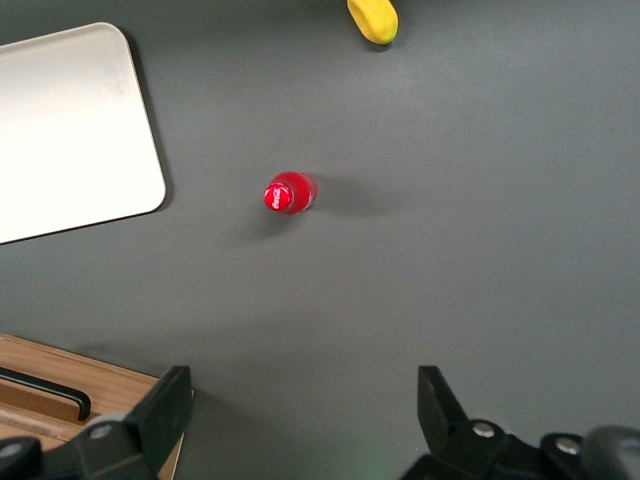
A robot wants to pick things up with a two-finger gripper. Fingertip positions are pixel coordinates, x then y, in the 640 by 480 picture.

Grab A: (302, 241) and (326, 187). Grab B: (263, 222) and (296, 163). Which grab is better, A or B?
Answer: B

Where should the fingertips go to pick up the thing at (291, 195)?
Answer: [[267, 171], [303, 216]]

